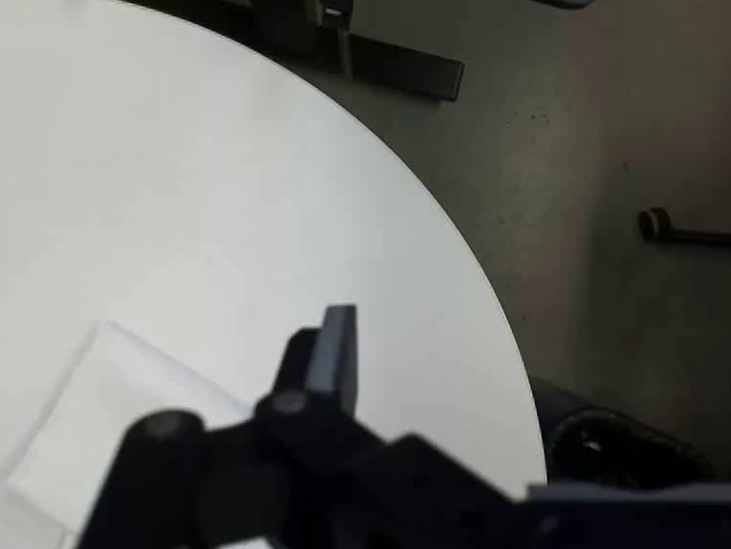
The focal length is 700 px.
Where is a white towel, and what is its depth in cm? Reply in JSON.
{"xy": [130, 382], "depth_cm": 57.4}
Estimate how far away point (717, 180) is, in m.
1.349
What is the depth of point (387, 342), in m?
0.585
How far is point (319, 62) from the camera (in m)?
1.279
